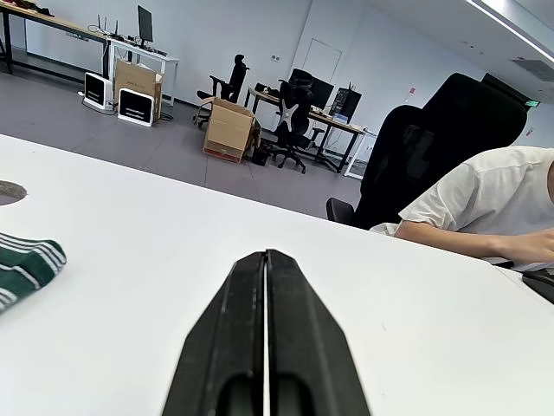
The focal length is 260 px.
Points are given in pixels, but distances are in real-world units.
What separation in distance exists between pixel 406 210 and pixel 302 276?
0.767 meters

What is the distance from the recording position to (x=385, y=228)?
80.4cm

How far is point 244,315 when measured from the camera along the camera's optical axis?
6.1cm

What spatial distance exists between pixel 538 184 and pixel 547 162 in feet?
0.191

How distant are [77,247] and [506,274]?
75.8 centimetres

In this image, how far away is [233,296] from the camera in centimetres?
6.7

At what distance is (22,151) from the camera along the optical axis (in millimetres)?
331

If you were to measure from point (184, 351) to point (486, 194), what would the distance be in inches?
32.79

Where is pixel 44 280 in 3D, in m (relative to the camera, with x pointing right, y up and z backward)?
(-0.164, -0.039, -0.186)

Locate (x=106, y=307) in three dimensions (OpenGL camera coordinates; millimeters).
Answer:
(-123, -59, -190)

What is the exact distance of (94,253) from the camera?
230 millimetres

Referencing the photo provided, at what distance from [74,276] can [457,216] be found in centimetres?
80.8

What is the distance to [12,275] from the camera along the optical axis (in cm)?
17.2

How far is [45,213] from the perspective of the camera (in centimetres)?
25.2

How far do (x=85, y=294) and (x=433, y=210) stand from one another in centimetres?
76.2

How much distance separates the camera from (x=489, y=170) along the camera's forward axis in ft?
2.194

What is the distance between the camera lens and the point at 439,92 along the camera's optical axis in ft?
2.949

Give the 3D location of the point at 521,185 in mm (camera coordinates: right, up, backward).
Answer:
(609, 97, -648)
